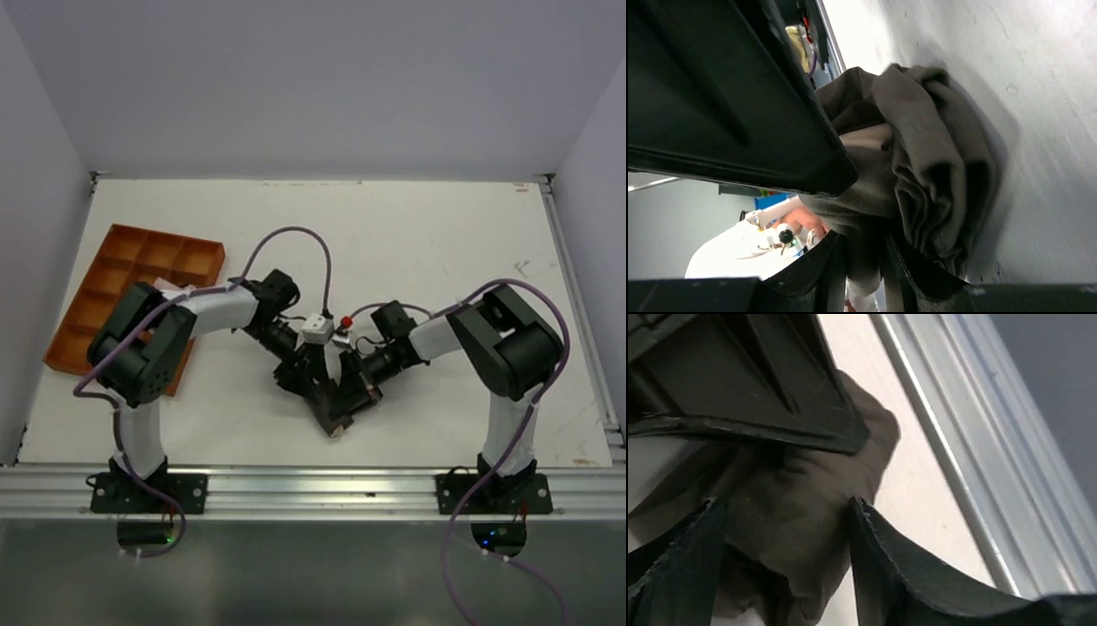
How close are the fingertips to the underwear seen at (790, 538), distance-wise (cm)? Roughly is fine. around 1 centimetre
